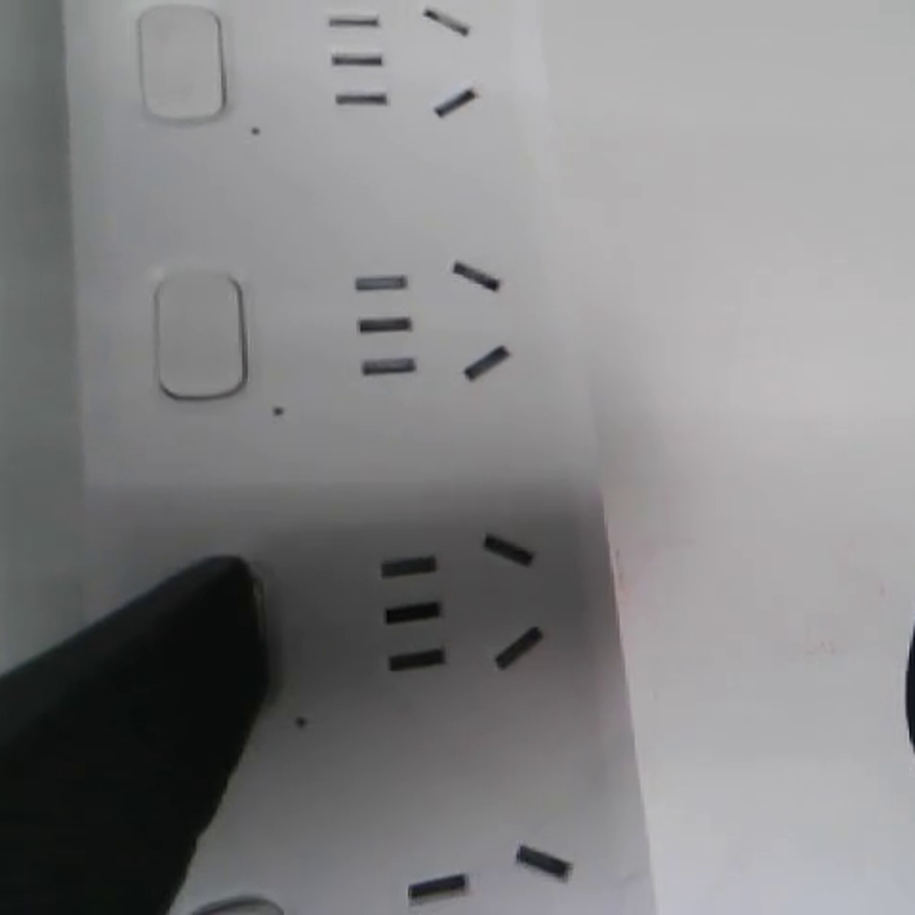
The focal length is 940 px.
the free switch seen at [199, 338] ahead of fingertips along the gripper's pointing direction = 0.018m
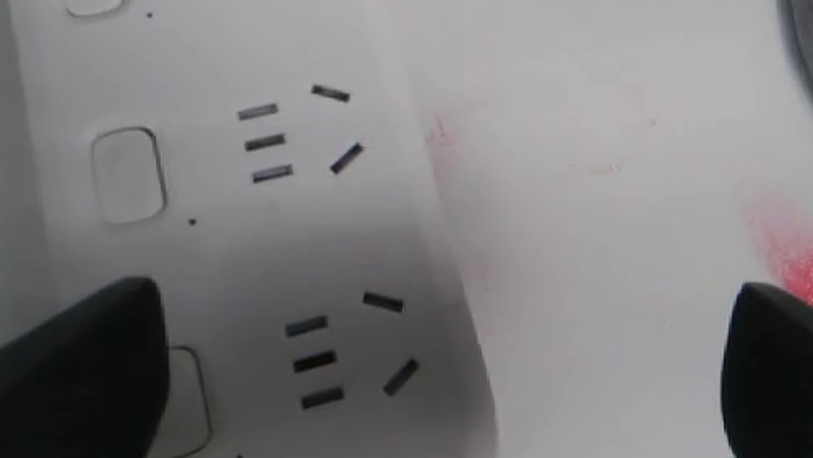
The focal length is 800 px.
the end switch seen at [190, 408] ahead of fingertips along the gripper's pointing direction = 0.010m
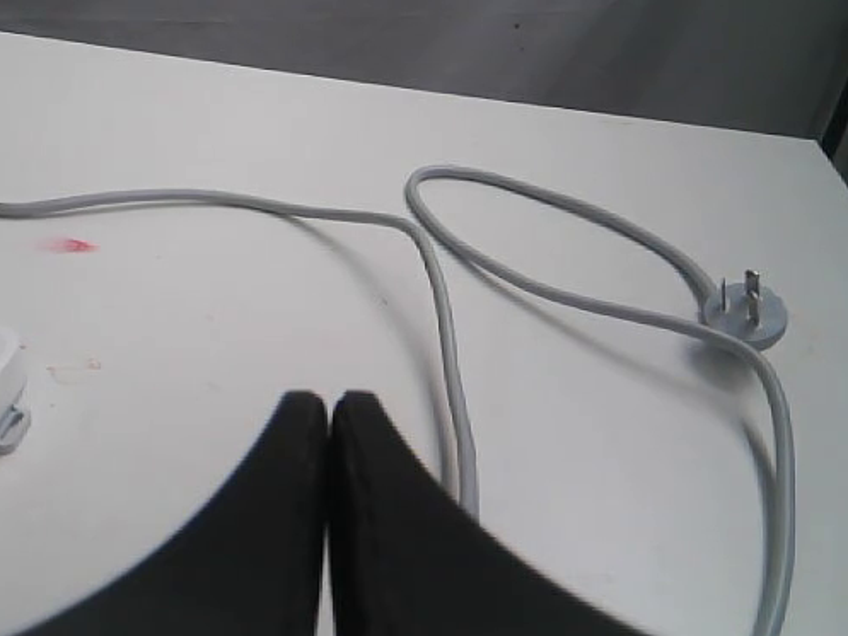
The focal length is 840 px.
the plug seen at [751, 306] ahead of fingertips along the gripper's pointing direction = 0.283m
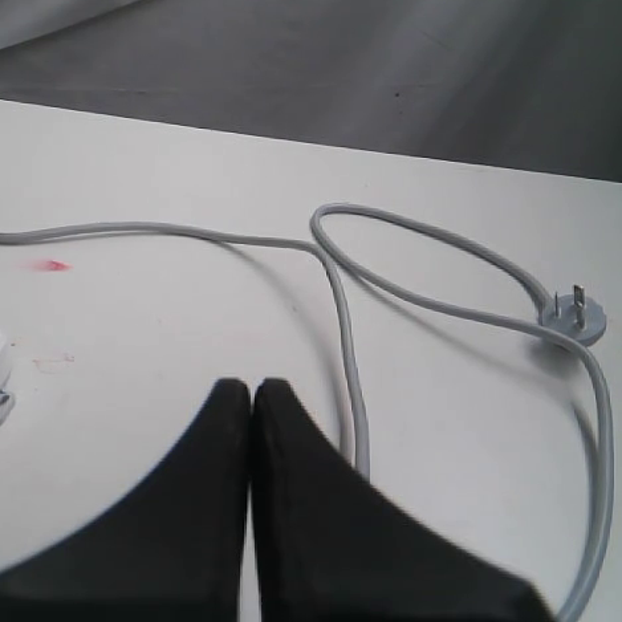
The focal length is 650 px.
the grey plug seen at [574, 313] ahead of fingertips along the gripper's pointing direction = 0.287m
